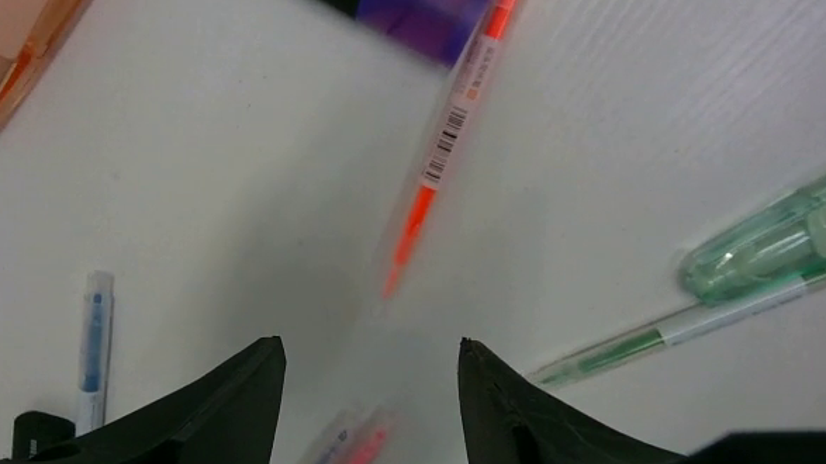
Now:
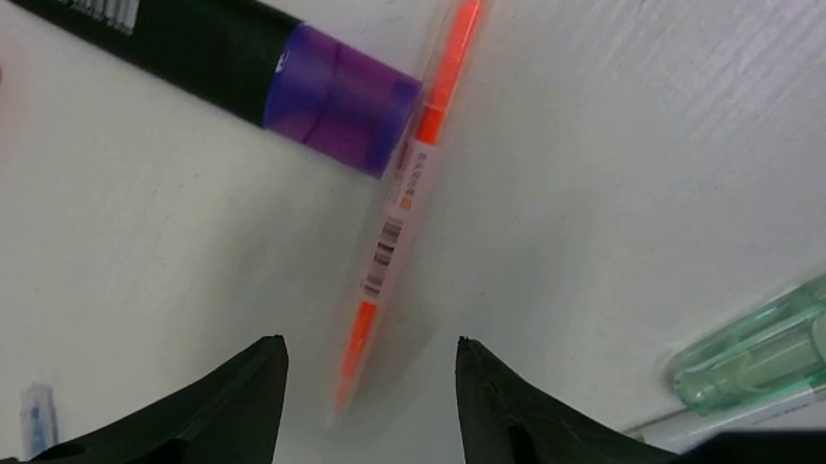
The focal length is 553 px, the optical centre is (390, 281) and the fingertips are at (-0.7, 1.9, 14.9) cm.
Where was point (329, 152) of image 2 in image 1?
[410, 43]
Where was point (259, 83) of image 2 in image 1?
out of view
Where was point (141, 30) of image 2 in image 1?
out of view
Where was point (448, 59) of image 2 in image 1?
out of view
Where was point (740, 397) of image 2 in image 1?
[744, 288]
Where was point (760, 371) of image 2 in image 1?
[762, 263]
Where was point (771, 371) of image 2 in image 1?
[771, 264]
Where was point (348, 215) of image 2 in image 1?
[417, 106]
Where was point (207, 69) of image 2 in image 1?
out of view
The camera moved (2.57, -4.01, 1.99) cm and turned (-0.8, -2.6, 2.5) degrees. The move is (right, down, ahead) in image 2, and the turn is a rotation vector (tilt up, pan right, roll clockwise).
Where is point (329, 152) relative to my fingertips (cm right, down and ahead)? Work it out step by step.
Same point in image 1: (410, 43)
Lens distortion: small
Corrected for the turn = (410, 43) rotated by (0.8, 2.6, -2.5) degrees = (425, 32)
Disparity in y = 32 - 152 = -120 px
Pixels from centre = 32 - 281 = -249 px
Depth = (focal length * move down - pixels from centre * move ahead) / disparity = (553 * (-4.01) - (-249) * 1.99) / (-120) = (-2217.53 - (-495.51)) / (-120) = -1722.02 / (-120) = 14.4 cm
Right of the camera = (x - centre x) * depth / focal length = (329 - 390) * 14.4 / 553 = -1.6 cm
Down from the camera = (y - centre y) * depth / focal length = (152 - 281) * 14.4 / 553 = -3.4 cm
Offset = (right, down, depth) - fingertips = (-1.6, -3.4, 14.4) - (-0.7, 1.9, 14.9) = (-0.9, -5.3, -0.5) cm
Is that point where the fingertips would close? no
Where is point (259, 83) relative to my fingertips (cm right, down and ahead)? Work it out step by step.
Same point in image 1: out of view, so can't triangulate
Depth by eye ~ 13.0 cm
Right of the camera = (x - centre x) * depth / focal length = (259 - 390) * 13.0 / 553 = -3.1 cm
Down from the camera = (y - centre y) * depth / focal length = (83 - 281) * 13.0 / 553 = -4.7 cm
Offset = (right, down, depth) - fingertips = (-3.1, -4.7, 13.0) - (-0.7, 1.9, 14.9) = (-2.4, -6.6, -1.9) cm
Is that point where the fingertips would close? no
